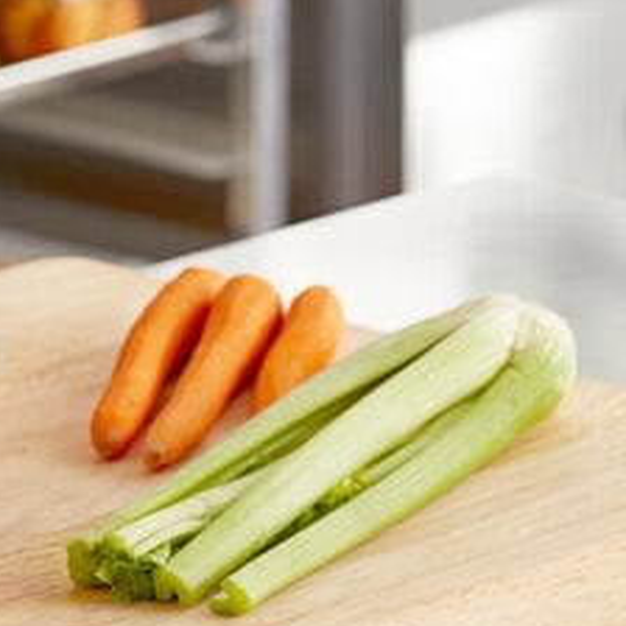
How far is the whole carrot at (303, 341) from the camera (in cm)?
319.1
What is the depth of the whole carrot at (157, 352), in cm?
318.4
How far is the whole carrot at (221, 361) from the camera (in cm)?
317.5
